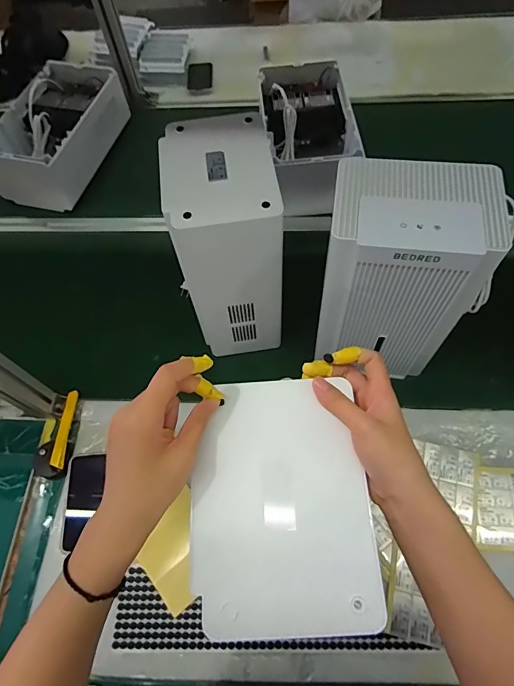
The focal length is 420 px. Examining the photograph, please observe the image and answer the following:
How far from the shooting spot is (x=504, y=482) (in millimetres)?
654

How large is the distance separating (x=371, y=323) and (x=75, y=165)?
788 millimetres

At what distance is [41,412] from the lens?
2.333 feet

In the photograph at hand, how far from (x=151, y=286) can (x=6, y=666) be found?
71.5 centimetres

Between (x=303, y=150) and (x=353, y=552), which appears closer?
(x=353, y=552)

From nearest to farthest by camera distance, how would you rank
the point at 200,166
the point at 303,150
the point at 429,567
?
the point at 429,567
the point at 200,166
the point at 303,150

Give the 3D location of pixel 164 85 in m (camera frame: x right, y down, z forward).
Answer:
(-0.258, -0.720, 1.164)

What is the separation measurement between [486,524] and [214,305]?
543 millimetres

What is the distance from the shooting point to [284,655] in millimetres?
583

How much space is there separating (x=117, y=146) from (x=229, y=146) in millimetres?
637

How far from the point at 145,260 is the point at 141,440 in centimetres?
66.7

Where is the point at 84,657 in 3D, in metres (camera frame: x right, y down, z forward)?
(-0.130, 0.238, 0.315)

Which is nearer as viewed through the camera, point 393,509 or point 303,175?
point 393,509

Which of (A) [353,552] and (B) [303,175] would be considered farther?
(B) [303,175]

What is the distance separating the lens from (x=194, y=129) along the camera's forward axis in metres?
0.56

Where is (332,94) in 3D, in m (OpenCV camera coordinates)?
(0.175, -0.574, 0.962)

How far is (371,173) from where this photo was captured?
49.3cm

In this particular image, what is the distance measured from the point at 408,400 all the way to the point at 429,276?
0.47m

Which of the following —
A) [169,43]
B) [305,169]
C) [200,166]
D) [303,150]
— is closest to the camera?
[200,166]

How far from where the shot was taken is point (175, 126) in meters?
0.56

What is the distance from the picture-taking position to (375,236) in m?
0.46

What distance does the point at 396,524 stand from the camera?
331mm

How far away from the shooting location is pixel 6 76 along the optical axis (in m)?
1.20
